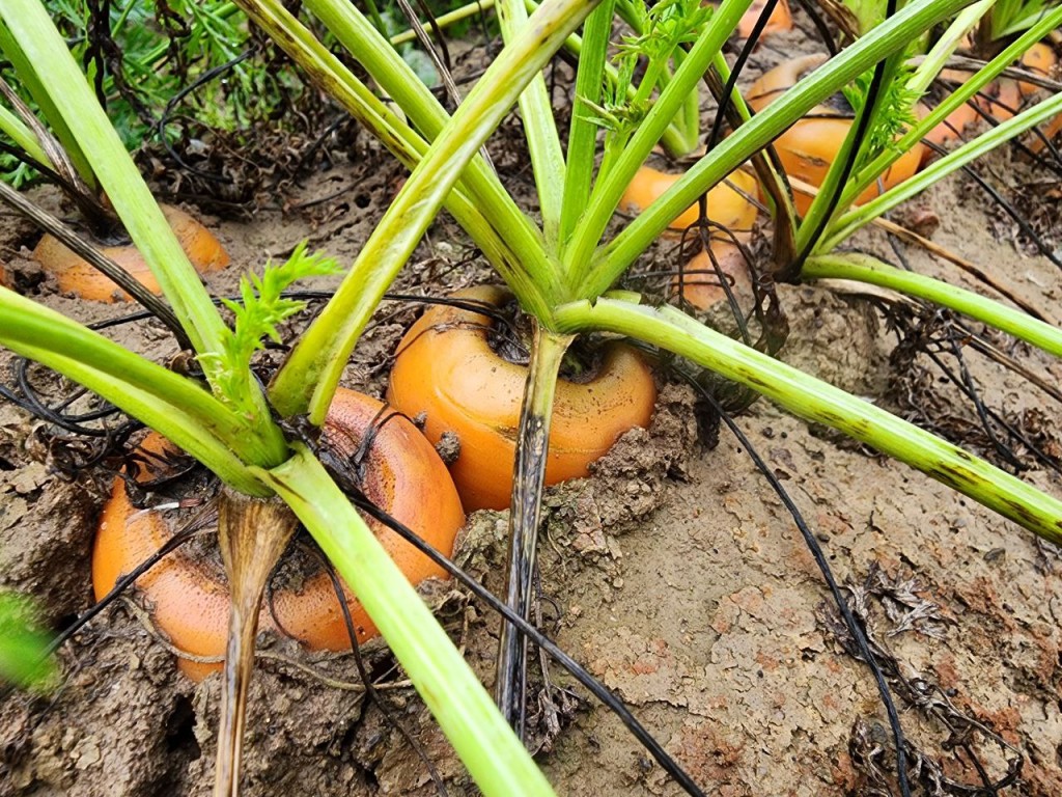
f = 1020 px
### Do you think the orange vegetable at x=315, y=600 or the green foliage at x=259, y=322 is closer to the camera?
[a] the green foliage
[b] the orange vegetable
a

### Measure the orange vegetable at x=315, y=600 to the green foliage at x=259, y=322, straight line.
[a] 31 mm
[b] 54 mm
b

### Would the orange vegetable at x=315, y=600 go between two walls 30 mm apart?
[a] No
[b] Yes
a

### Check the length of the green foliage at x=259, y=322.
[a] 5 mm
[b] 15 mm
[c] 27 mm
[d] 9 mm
c

